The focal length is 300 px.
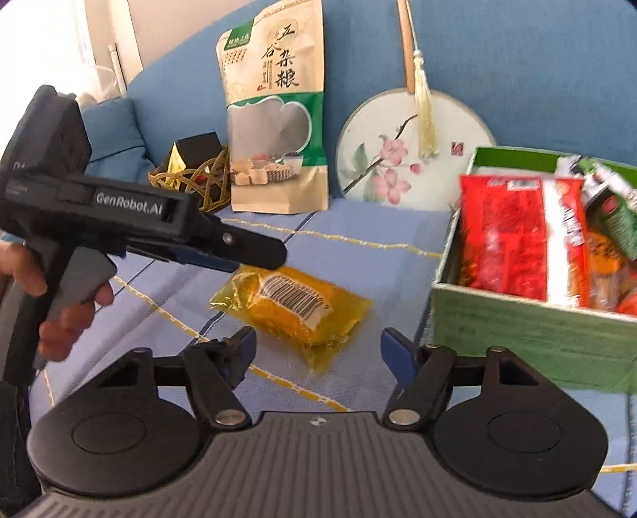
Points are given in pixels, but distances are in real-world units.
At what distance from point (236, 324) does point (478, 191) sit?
0.659ft

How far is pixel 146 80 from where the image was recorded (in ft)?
1.670

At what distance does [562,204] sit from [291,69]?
1.002ft

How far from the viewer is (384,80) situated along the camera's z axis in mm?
287

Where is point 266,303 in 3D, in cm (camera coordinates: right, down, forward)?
(-3.6, 2.7, 19.1)

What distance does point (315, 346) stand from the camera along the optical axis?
182mm

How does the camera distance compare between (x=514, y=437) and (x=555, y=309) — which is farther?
(x=555, y=309)

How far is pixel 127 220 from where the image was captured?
0.102 meters

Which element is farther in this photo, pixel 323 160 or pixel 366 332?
pixel 323 160

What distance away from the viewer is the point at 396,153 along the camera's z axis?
0.316 m

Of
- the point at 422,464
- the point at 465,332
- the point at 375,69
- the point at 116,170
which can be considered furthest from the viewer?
the point at 116,170

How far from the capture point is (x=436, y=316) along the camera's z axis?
0.490 ft

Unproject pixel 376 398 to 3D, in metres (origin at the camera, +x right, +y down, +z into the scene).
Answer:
(0.032, 0.080, 0.159)

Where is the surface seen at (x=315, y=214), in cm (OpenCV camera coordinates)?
(-0.6, -5.4, 34.6)

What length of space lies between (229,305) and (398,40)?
0.327 meters

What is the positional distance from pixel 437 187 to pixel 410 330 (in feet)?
0.620

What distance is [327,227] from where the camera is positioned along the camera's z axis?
318mm

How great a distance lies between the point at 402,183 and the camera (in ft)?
1.087

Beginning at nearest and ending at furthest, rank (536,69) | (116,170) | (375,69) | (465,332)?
1. (465,332)
2. (536,69)
3. (375,69)
4. (116,170)

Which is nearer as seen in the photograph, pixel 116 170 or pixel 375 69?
pixel 375 69

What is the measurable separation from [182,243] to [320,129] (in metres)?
0.259

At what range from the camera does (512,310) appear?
4.65 inches

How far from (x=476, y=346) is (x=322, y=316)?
96 millimetres
